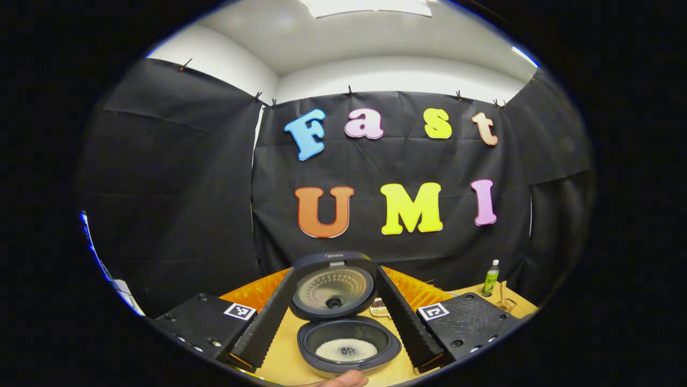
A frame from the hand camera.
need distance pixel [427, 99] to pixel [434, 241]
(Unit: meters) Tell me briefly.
It comes to 1.04 m.

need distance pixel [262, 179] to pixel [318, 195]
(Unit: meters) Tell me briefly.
It comes to 0.36 m.

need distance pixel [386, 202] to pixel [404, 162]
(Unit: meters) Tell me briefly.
It comes to 0.28 m.

